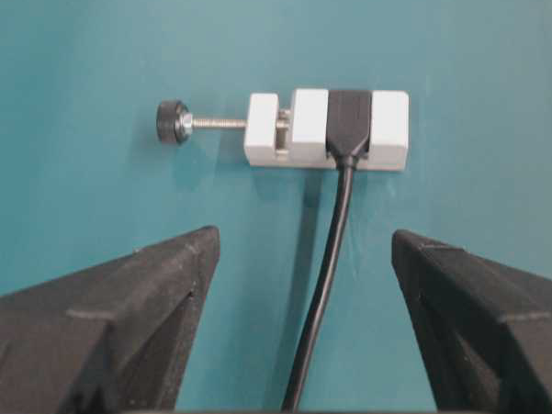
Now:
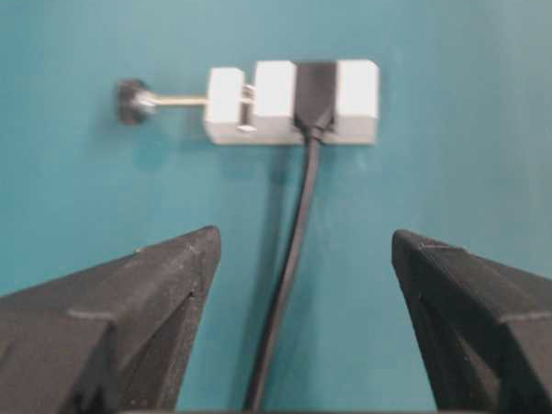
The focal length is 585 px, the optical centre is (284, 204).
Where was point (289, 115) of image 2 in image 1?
[324, 141]
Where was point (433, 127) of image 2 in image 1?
[462, 156]
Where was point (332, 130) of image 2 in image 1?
[366, 158]
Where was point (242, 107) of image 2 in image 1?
[277, 132]
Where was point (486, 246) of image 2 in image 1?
hidden
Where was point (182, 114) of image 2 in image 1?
[221, 136]
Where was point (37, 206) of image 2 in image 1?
[79, 220]
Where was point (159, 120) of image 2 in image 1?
[199, 142]
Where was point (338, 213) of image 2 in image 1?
[368, 237]
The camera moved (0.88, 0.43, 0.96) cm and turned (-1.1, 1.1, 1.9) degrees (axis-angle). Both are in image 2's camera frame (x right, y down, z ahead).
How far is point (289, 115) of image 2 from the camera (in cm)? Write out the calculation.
Same point in image 1: (324, 141)
Lens distortion: small
Corrected for the turn = (324, 141) rotated by (1.1, -1.1, -1.9) degrees = (311, 129)
Shift in x = 311 − 289 = 22 px
Pixels from centre = 311 − 284 = 27 px
Depth = (focal length × move right − pixels from centre × move ahead) ÷ shift = (585 × 0.88 − 27 × 0.96) ÷ 22 = (514.8 − 25.92) ÷ 22 = 488.88 ÷ 22 = 22.2 cm
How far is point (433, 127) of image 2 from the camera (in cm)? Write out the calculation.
Same point in image 1: (462, 156)
Lens distortion: small
Corrected for the turn = (462, 156) rotated by (1.1, -1.1, -1.9) degrees = (448, 139)
Shift in x = 448 − 433 = 15 px
Pixels from centre = 448 − 284 = 164 px
Depth = (focal length × move right − pixels from centre × move ahead) ÷ shift = (585 × 0.88 − 164 × 0.96) ÷ 15 = (514.8 − 157.44) ÷ 15 = 357.36 ÷ 15 = 23.8 cm
